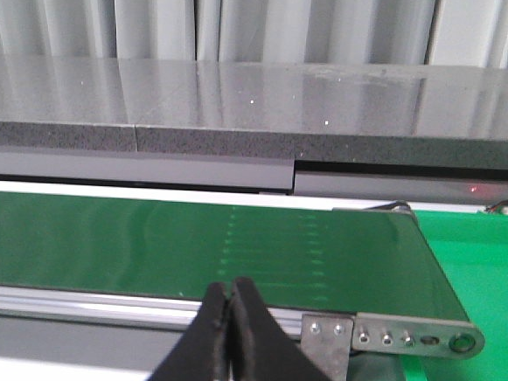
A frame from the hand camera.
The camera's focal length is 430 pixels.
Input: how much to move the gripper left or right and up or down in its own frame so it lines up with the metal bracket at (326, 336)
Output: 65 mm to the right / 124 mm down
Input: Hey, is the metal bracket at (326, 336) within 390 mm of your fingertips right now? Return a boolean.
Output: True
